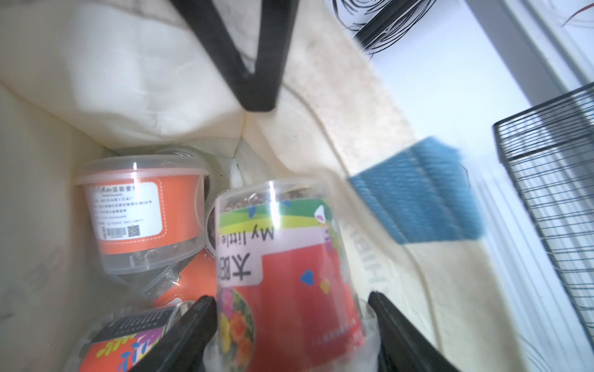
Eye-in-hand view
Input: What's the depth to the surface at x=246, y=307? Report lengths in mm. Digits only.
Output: 71
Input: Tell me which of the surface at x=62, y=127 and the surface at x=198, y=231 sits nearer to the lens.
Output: surface at x=62, y=127
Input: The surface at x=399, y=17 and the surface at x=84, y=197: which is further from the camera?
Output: surface at x=399, y=17
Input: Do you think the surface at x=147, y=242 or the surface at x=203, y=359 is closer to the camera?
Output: surface at x=203, y=359
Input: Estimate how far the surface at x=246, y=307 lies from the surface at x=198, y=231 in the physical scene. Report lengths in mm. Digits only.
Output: 106
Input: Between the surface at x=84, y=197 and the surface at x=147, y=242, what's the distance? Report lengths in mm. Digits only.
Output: 47
